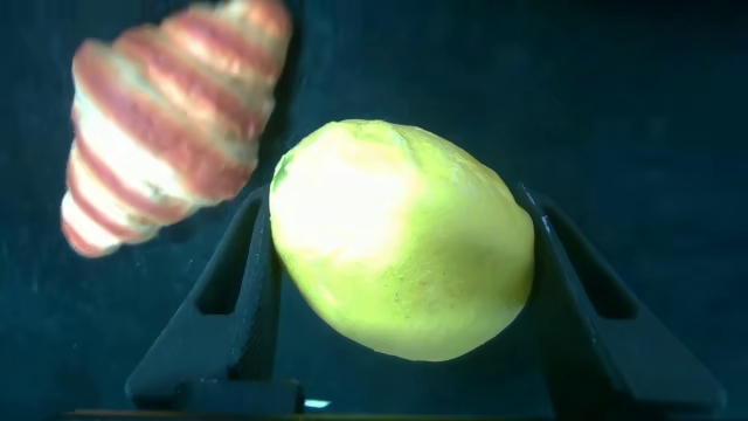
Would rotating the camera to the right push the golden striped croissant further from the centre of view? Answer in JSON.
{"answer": "yes"}

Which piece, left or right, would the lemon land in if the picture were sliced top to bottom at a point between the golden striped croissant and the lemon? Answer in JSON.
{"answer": "right"}

